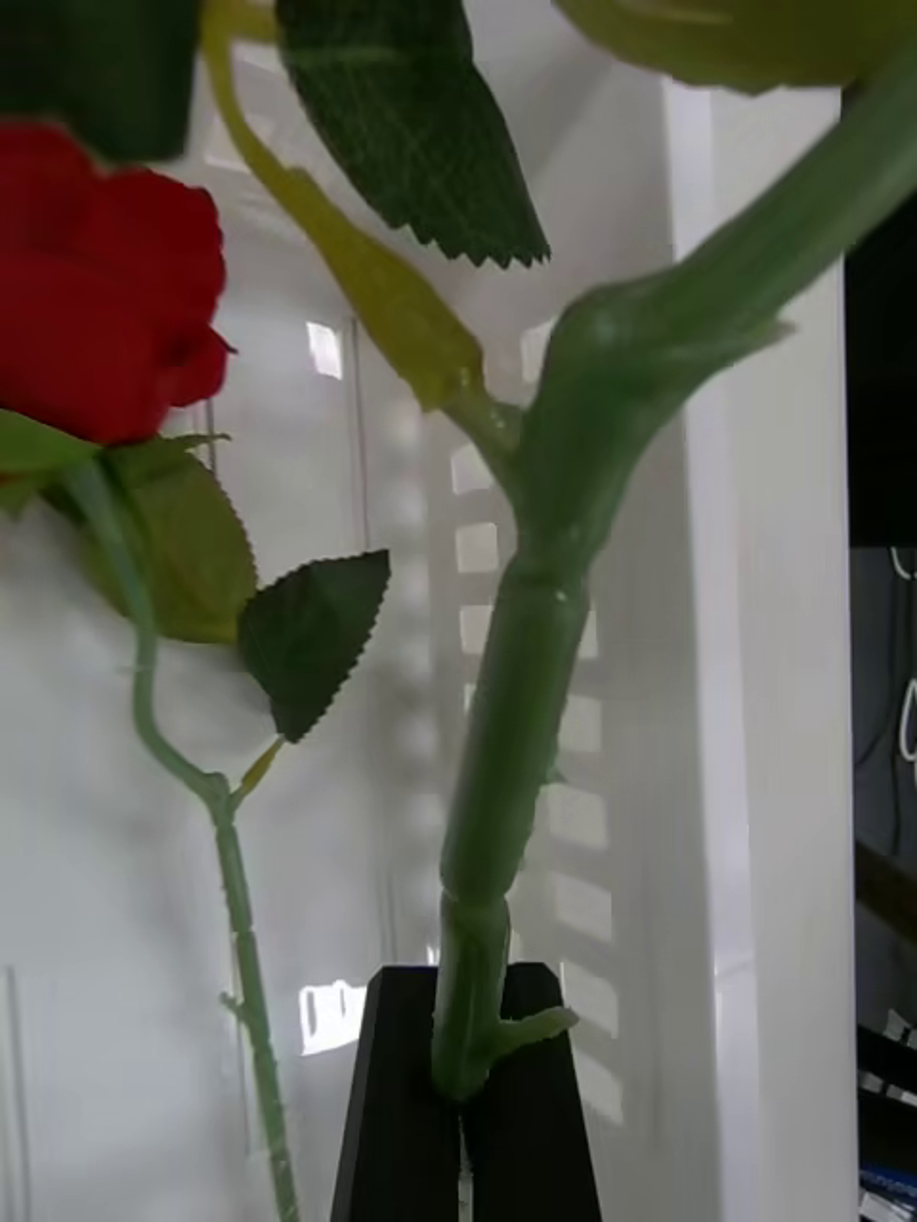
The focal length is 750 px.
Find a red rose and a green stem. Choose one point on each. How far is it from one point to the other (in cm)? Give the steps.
Red rose: at (100, 308), depth ≈ 14.0 cm
Green stem: at (90, 485), depth ≈ 16.4 cm
Gap across the image ≈ 3.2 cm
Depth gap = 16.4 - 14.0 = 2.4 cm
Distance = sqrt(gap across the image^2 + depth gap^2) = sqrt(3.2^2 + 2.4^2) = 4.0 cm
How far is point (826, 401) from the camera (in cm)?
36.4
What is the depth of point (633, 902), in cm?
19.1
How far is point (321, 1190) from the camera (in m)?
0.232
